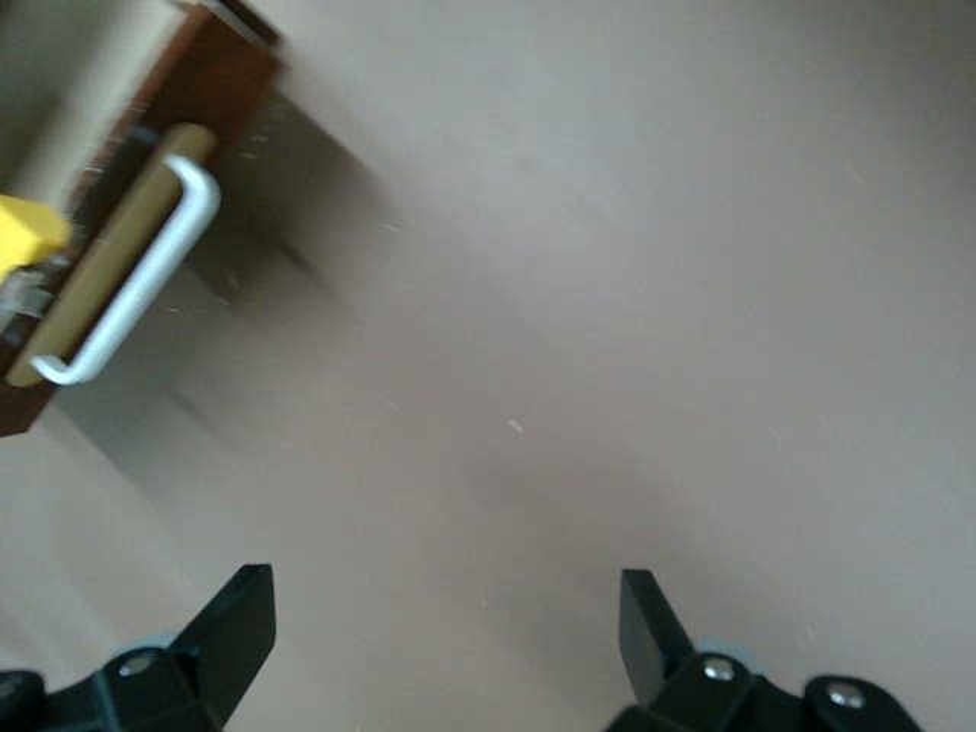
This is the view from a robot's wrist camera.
Fingertips to the white handle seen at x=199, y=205, what's the distance? Answer in cm.
30 cm.
Teleop check: in the wrist view, should I jog up or down to line up with the yellow block seen at x=35, y=232, and how far? Answer in cm.
Up by 12 cm.
For the yellow block seen at x=35, y=232, what's the left/right correction for the gripper? Answer in cm.
Left by 26 cm.
Question for the scene: gripper goes 10 cm ahead in its facing direction — is the yellow block seen at x=35, y=232 still beyond it? Answer yes or no.
Yes.
